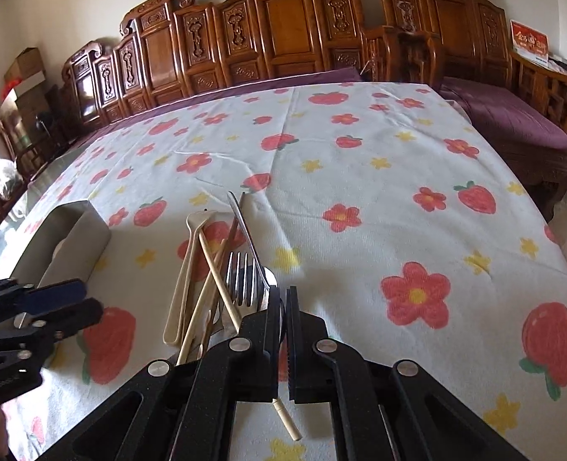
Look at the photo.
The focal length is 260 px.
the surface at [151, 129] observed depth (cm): 54.7
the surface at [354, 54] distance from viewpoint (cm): 94.0
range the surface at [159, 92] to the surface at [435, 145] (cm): 142.6
